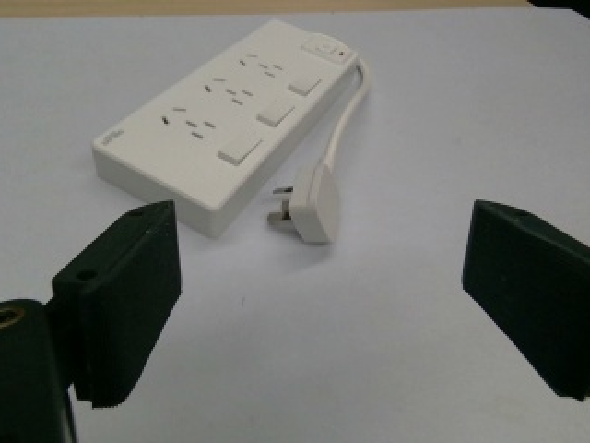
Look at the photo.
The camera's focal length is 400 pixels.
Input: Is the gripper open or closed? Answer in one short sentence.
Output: The gripper is open.
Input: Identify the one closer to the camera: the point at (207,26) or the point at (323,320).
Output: The point at (323,320)
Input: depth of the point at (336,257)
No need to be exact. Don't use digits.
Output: Two hundred twenty-five millimetres
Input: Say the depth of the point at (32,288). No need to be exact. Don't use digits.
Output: One hundred ninety millimetres
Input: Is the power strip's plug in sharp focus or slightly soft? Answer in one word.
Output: Soft
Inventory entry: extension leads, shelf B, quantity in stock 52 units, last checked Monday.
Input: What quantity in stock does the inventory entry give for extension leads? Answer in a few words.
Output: 52 units
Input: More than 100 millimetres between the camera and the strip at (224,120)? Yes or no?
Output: Yes
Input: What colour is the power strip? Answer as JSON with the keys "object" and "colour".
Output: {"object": "power strip", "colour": "white"}
